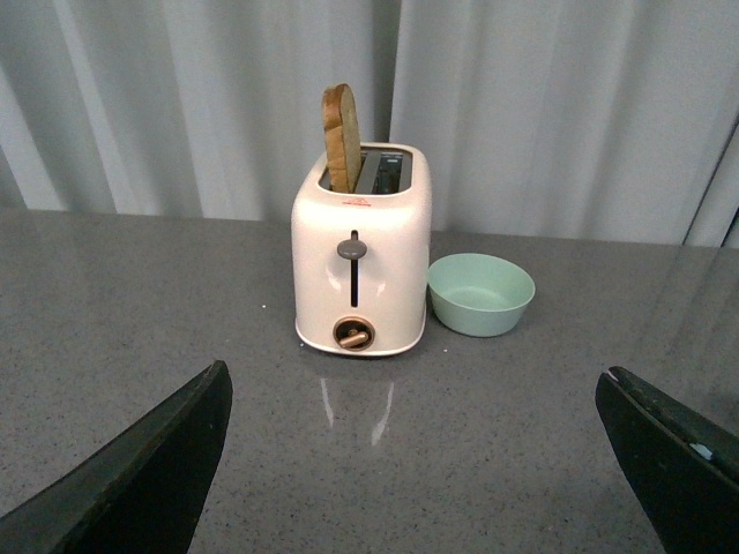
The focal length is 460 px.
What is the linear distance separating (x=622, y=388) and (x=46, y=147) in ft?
2.891

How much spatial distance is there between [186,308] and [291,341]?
0.147 meters

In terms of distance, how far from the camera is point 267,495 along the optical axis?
0.337m

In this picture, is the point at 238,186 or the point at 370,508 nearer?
the point at 370,508

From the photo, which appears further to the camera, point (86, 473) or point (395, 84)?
point (395, 84)

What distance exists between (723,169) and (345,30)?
556 mm

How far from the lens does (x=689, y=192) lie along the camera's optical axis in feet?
2.164

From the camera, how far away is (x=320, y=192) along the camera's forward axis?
41.2 centimetres

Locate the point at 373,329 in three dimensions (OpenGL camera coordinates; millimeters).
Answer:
(4, -43, -429)

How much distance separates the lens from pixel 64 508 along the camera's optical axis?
0.198 feet

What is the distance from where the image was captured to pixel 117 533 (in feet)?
0.208

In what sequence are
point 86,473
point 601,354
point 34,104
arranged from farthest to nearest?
point 34,104 > point 601,354 > point 86,473

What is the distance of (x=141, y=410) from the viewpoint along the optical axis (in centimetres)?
40.7

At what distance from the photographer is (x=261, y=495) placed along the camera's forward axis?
13.28 inches

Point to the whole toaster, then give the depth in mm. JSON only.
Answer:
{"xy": [360, 260], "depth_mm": 396}

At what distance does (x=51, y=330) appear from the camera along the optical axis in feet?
1.658

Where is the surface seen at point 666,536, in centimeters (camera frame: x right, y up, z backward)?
(5.3, -4.5, -8.1)

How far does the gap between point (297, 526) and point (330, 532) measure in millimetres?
24
